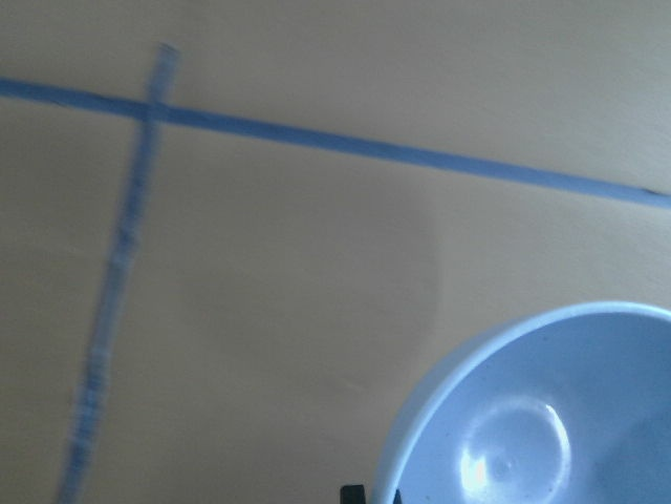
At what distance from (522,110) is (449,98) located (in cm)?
4.6

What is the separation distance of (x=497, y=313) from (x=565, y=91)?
0.459 feet

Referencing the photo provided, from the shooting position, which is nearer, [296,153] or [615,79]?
[296,153]

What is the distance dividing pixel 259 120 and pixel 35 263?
0.457 ft

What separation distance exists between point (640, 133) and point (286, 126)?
0.22 meters

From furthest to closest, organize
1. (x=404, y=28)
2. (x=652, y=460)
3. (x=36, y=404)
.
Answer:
(x=404, y=28), (x=36, y=404), (x=652, y=460)

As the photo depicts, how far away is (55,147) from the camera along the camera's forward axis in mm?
254

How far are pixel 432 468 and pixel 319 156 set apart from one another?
0.17 m

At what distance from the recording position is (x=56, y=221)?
25.4cm

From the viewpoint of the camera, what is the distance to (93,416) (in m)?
0.26

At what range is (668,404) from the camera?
183 millimetres

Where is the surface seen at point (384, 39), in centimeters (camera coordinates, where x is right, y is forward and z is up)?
(2.8, 27.9, 12.3)

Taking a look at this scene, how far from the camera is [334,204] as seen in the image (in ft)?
0.90

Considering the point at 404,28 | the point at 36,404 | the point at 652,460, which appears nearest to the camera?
the point at 652,460

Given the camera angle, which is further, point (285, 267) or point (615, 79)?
point (615, 79)

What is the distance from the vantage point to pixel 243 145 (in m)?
0.27

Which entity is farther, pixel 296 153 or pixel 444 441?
pixel 296 153

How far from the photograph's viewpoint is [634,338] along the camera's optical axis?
0.585ft

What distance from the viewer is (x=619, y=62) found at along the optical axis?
0.30 metres

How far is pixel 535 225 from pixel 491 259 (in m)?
0.04

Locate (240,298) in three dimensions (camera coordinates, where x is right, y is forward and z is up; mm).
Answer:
(-52, 267, -24)

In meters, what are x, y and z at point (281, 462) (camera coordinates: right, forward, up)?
(-0.030, 0.270, -0.115)

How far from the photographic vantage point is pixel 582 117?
0.969ft
